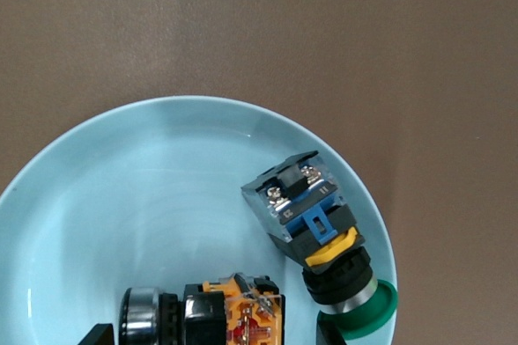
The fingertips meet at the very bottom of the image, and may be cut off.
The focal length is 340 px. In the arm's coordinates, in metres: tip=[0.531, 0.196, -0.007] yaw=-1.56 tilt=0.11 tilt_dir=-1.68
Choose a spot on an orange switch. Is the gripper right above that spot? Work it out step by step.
Orange switch: pixel (218, 333)
Where the gripper would land: (217, 329)
Offset right in the image ≈ -0.001 m
Offset up in the image ≈ 0.011 m
Image right, in the arm's axes = (cos(yaw), sin(yaw)) = (cos(-1.56), sin(-1.56)) = (0.011, -1.000)
Image up, in the arm's axes = (-sin(yaw), cos(yaw)) = (1.000, 0.011)
Move = offset right · image right + offset up · image up = -0.001 · (0.011, -1.000) + 0.011 · (1.000, 0.011) = (0.011, 0.001) m
Target = tip + move = (0.531, 0.196) + (0.011, 0.001) = (0.542, 0.197) m
Length of the move = √(0.011² + 0.001²) = 0.011 m
Lined up (within 0.02 m)? 0.011 < 0.02, so yes
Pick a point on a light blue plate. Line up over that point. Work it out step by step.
Light blue plate: pixel (86, 214)
Where the gripper would land: (217, 329)
Offset right in the image ≈ -0.058 m
Offset up in the image ≈ 0.058 m
Image right, in the arm's axes = (cos(yaw), sin(yaw)) = (cos(-1.56), sin(-1.56)) = (0.011, -1.000)
Image up, in the arm's axes = (-sin(yaw), cos(yaw)) = (1.000, 0.011)
Move = offset right · image right + offset up · image up = -0.058 · (0.011, -1.000) + 0.058 · (1.000, 0.011) = (0.057, 0.059) m
Target = tip + move = (0.531, 0.196) + (0.057, 0.059) = (0.588, 0.255) m
Length of the move = √(0.057² + 0.059²) = 0.082 m
Lined up before moving (within 0.02 m)? 0.082 ≥ 0.02, so no
